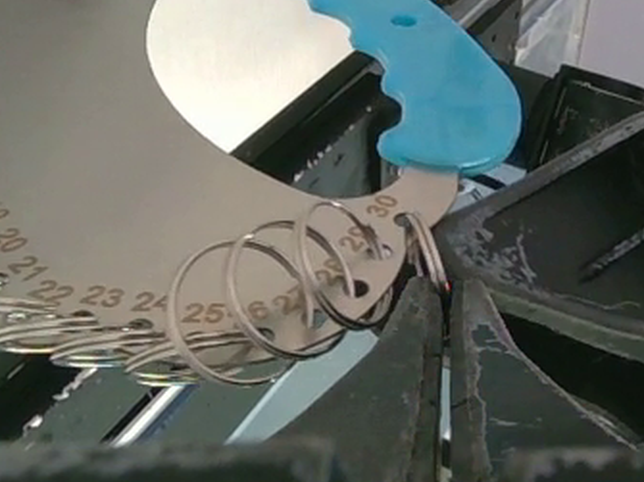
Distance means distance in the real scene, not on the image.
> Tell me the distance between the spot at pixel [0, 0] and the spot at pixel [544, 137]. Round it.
About 32 cm, straight-line.
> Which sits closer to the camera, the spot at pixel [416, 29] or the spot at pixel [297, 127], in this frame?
It's the spot at pixel [416, 29].
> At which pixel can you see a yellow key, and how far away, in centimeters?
I don't see the yellow key anywhere in the frame.
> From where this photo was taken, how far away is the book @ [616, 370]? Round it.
I can't answer that: there isn't a book in the photo.
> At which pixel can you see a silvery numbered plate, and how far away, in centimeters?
[22, 152], 20 cm
